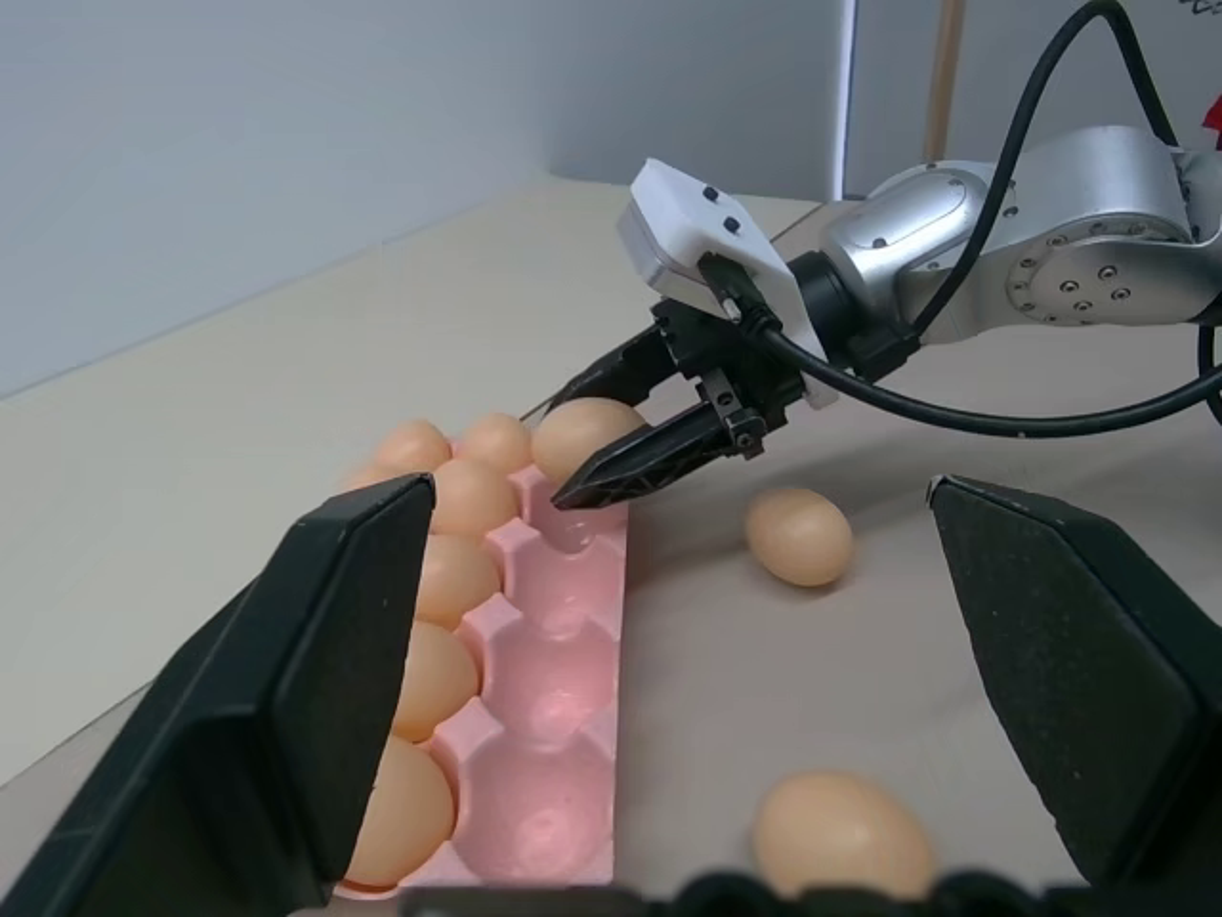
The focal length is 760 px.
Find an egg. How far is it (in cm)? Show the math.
Pixel: (829, 830)
Edges: (753, 832), (925, 835)
Size in pixels = √((925 − 753)² + (835 − 832)²) = 172 px
Real size ≈ 4.5 cm
Depth = focal length × real size / size in pixels = 760 × 4.5 / 172 = 19.9 cm
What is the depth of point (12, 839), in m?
0.250
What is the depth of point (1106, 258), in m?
0.250
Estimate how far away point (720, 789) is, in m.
0.235
